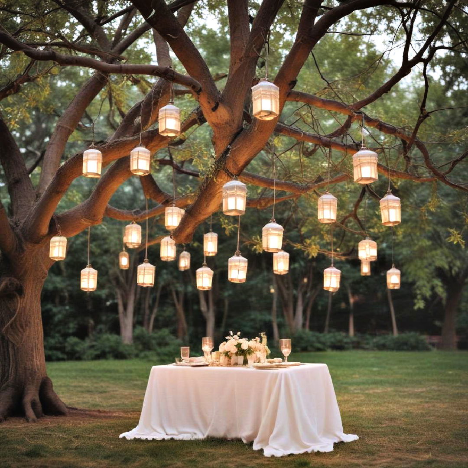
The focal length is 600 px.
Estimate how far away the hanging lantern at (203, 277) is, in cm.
847.7
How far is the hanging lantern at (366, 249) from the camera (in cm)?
884.4
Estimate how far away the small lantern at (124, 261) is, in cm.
1051.6
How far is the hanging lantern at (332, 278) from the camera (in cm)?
810.2
